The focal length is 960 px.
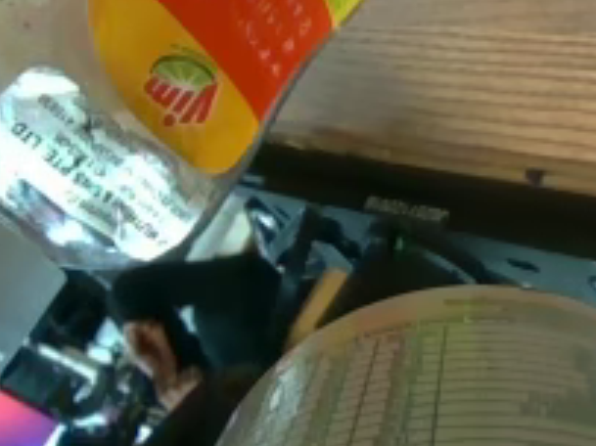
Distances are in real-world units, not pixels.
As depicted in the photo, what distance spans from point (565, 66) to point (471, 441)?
0.737 feet

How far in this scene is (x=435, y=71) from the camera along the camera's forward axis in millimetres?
332

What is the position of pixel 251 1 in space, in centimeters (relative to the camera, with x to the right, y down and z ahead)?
(-0.6, -3.5, 16.0)

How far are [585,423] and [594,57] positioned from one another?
0.211 m

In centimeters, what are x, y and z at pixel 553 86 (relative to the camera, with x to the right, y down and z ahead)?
(8.0, -4.3, 29.5)

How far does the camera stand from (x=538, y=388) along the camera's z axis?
0.085 metres

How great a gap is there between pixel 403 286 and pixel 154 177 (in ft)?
0.806

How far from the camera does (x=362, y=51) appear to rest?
350 millimetres

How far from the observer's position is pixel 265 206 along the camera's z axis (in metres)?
0.457

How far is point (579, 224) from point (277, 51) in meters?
0.202

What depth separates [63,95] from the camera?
14.4 centimetres

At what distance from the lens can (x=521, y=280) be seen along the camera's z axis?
36.2cm

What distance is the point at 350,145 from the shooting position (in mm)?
429

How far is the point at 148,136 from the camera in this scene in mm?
151

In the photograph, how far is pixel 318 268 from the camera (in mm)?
433

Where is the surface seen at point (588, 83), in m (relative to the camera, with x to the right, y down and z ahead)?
(0.088, -0.043, 0.282)

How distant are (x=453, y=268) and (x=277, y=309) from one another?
0.080 m

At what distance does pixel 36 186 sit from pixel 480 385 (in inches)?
3.23
